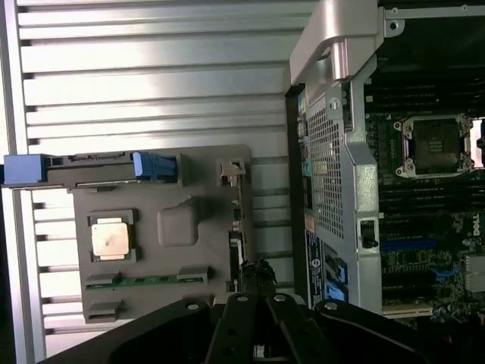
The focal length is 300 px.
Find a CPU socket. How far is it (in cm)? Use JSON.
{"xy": [440, 143], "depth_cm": 35.8}
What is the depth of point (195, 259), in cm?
37.0
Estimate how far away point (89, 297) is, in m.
0.364
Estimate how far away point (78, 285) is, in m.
0.373
